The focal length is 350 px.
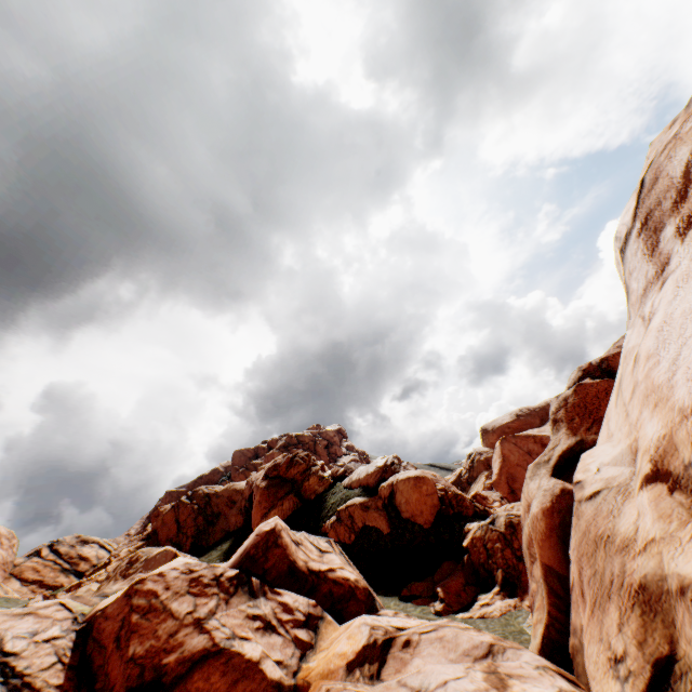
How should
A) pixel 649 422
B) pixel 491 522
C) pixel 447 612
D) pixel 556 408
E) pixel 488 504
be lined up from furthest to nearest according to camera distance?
pixel 488 504, pixel 491 522, pixel 447 612, pixel 556 408, pixel 649 422

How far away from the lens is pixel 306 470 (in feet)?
171

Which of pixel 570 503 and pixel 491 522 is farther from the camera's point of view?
pixel 491 522

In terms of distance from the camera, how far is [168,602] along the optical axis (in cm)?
1161

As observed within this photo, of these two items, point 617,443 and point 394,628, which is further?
point 394,628

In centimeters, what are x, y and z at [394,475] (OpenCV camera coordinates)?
(550, 1476, 3953)

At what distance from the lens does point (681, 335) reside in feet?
19.7

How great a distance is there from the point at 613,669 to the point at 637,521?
2073 mm

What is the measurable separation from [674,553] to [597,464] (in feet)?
11.1

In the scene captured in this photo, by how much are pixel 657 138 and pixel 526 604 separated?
26.6 meters

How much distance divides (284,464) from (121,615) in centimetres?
4308

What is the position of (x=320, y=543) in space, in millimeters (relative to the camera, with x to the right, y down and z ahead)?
(-1503, 11674, 20469)

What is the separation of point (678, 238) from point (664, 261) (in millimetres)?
509

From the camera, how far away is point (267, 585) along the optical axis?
1352 centimetres

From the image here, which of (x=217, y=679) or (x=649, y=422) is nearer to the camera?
(x=649, y=422)

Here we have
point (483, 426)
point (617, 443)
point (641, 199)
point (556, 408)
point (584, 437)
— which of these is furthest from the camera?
point (483, 426)

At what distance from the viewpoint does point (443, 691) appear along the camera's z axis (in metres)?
6.50

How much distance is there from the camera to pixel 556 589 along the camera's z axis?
9703 millimetres

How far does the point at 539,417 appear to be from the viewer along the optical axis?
74062mm

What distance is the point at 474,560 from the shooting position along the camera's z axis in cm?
2834

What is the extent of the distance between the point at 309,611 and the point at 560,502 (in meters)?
9.87

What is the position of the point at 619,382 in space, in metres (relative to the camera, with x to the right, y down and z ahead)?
(6.82, 0.90, 8.64)

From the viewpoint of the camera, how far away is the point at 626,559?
5398mm
